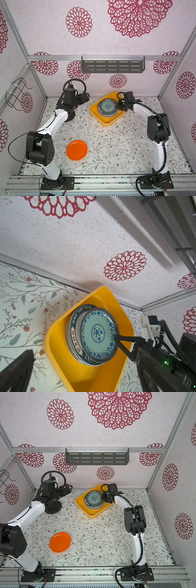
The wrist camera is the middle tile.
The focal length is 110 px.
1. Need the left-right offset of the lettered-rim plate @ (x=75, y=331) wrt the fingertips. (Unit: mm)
left by 25 mm
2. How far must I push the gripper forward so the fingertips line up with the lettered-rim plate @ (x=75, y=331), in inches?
7 in
